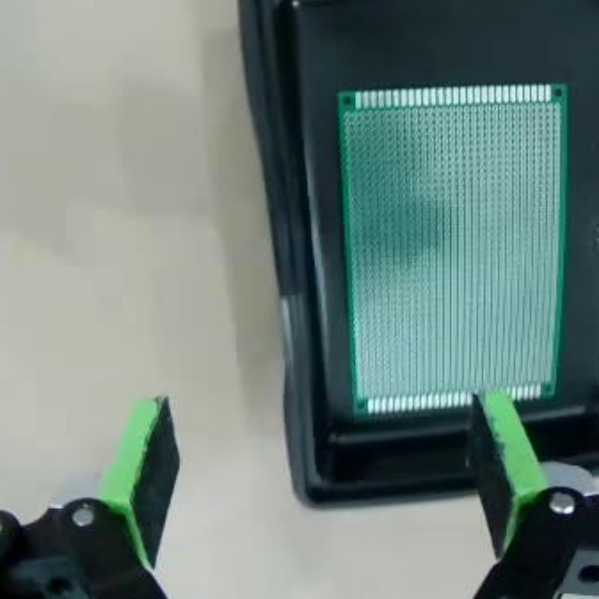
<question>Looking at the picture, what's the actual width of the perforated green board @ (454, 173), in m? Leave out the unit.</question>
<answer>0.080</answer>
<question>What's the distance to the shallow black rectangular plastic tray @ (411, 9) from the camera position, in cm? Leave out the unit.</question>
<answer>20.4</answer>
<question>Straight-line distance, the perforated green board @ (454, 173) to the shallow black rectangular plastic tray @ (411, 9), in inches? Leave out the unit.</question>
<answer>2.3</answer>
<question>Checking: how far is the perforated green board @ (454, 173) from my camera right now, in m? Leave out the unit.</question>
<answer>0.217</answer>
